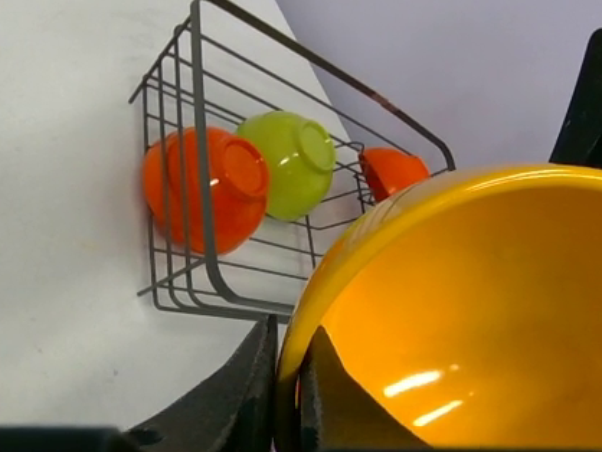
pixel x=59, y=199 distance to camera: 16.3 in
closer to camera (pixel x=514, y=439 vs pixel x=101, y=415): pixel x=514, y=439
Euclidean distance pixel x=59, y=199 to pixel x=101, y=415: 6.2 in
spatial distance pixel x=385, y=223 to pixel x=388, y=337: 2.4 in
